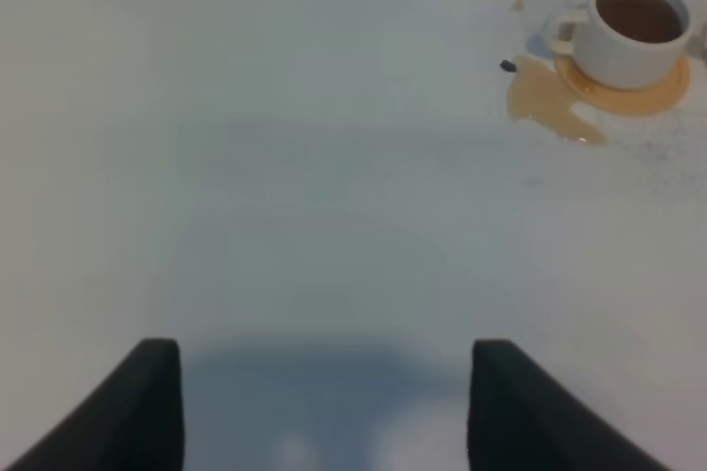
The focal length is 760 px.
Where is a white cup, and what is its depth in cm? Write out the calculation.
Pixel: (622, 63)
Opposite edges: (587, 2), (673, 62)
Span in pixels = √((673 - 587)² + (62 - 2)²) = 105 px
Actual span ≈ 5.0 cm
Distance = focal length · actual span / span in pixels = 760 · 5.0 / 105 = 36.2 cm
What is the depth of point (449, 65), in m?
0.403
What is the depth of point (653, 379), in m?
0.302
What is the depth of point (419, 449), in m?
0.286
